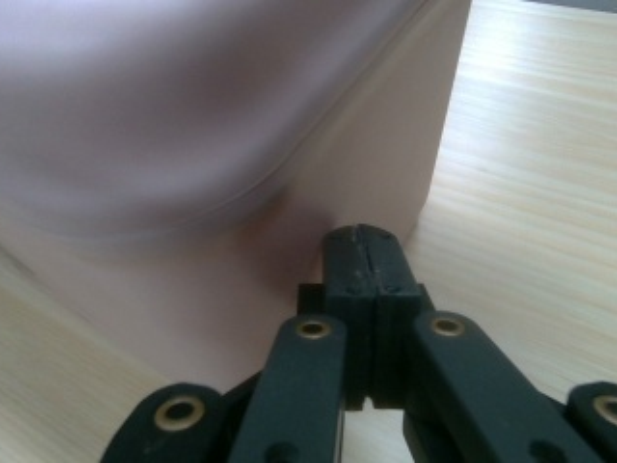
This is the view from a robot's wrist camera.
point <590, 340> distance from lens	16.0 centimetres
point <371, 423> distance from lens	15.4 centimetres
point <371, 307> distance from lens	7.7 centimetres
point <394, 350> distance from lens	7.6 centimetres
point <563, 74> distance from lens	25.2 centimetres
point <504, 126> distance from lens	23.2 centimetres
